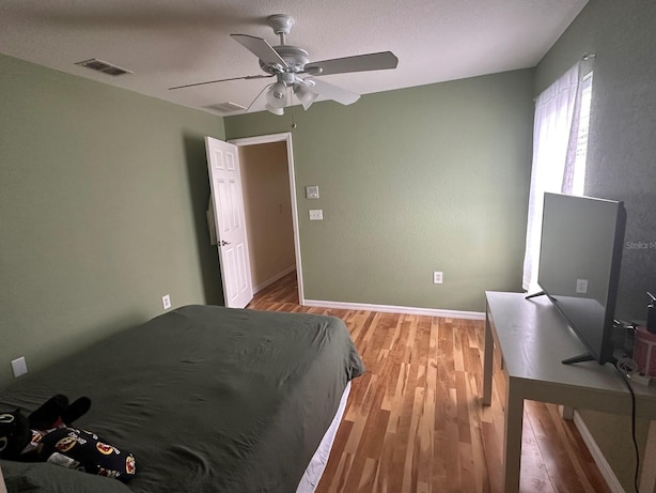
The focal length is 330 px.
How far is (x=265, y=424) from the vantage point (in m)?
1.31

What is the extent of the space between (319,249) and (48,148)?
103 inches

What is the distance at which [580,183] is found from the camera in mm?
1957

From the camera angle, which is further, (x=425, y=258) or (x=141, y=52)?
(x=425, y=258)

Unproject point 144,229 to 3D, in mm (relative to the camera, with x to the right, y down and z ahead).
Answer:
(-1694, -158, 3008)

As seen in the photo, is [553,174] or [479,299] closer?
[553,174]

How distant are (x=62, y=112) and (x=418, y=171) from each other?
3.06 metres

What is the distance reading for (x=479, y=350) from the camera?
2.87 m

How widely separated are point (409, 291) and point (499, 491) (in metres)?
2.20

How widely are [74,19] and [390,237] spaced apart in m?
3.00

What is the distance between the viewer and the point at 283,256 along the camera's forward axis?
5.63m

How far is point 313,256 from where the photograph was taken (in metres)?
3.99

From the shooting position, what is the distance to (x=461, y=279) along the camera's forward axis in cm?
346

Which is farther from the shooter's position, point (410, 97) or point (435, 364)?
point (410, 97)

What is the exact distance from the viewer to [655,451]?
108 centimetres

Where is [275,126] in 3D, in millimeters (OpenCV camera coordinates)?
(-627, -1421, 3872)

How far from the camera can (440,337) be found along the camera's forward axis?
123 inches

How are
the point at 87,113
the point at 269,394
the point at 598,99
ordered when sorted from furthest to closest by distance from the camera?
the point at 87,113 > the point at 598,99 > the point at 269,394

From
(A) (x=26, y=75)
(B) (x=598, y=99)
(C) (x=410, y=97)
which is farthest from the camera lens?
(C) (x=410, y=97)

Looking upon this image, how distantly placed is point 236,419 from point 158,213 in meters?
2.47

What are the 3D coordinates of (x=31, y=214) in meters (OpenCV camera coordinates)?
(-1.97, -0.21, 2.15)

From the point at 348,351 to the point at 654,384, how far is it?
4.66ft

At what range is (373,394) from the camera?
2.34 metres
